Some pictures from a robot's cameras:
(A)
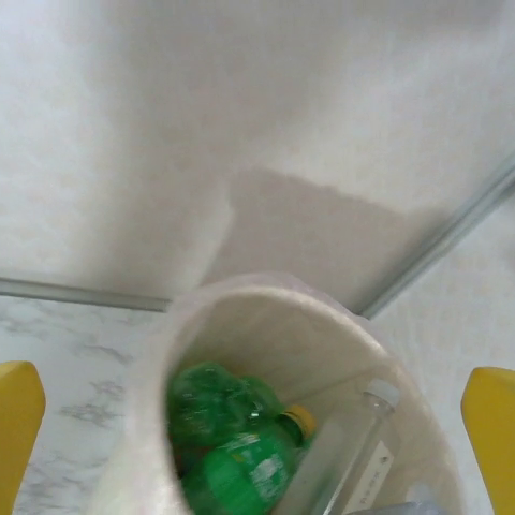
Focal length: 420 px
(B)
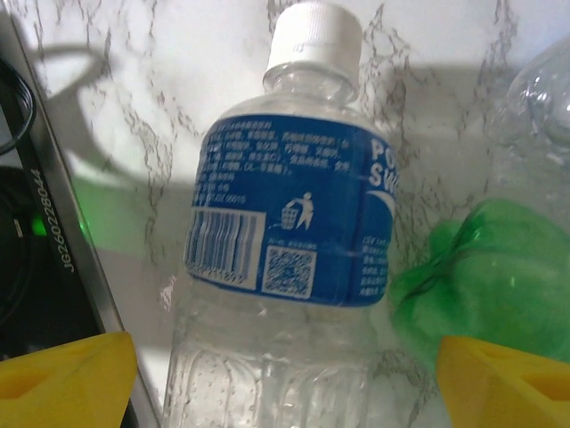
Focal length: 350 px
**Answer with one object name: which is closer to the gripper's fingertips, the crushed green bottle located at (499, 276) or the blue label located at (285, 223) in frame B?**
The blue label.

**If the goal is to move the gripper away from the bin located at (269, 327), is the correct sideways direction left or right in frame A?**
Left.

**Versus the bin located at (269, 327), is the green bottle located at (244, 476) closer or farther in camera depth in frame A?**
Closer.

